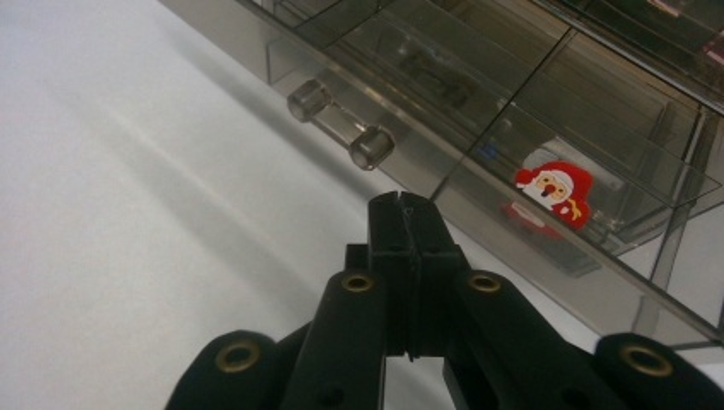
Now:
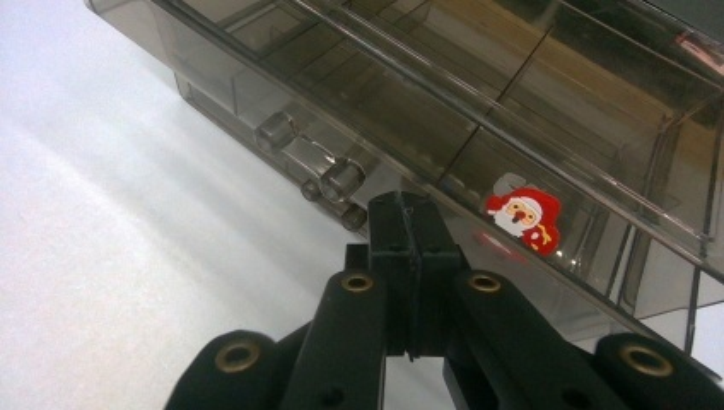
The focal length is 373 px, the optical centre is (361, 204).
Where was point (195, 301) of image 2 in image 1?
[283, 209]
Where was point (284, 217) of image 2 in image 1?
hidden
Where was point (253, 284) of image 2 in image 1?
[333, 200]
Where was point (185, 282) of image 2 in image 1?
[274, 193]
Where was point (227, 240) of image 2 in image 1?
[309, 162]
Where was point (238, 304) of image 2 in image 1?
[320, 215]
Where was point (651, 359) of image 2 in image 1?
on the gripper
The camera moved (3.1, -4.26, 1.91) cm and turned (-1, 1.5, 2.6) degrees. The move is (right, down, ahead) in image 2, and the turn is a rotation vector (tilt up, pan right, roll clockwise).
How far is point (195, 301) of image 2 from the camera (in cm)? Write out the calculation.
Same point in image 1: (283, 209)
Lens distortion: small
Without the rotation = (283, 209) rotated by (1, -1.5, -2.6) degrees = (273, 206)
Disparity in y = 206 − 301 = -95 px
Pixels from centre = 206 − 204 = 2 px
Depth = (focal length × move down − pixels from centre × move ahead) ÷ disparity = (373 × (-4.26) − 2 × 1.91) ÷ (-95) = (-1588.98 − 3.82) ÷ (-95) = -1592.8 ÷ (-95) = 16.8 cm
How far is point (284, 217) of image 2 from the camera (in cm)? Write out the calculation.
Same point in image 1: hidden, so can't triangulate
Estimated depth ≈ 19.5 cm
